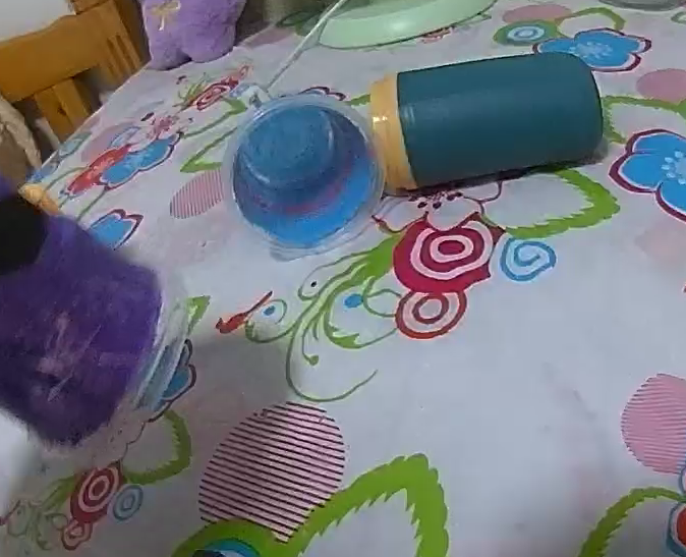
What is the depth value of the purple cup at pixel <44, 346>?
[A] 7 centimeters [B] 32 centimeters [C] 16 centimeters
C
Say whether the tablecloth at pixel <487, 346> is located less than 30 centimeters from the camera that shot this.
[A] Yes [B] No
A
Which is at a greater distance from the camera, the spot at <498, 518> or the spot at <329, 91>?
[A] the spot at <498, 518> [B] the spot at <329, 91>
B
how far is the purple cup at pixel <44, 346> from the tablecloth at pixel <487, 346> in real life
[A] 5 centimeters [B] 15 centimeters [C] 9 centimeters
B
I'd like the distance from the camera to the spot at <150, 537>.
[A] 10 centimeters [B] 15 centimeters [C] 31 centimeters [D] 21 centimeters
D
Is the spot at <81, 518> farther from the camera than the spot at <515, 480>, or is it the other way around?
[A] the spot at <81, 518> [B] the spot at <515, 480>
A
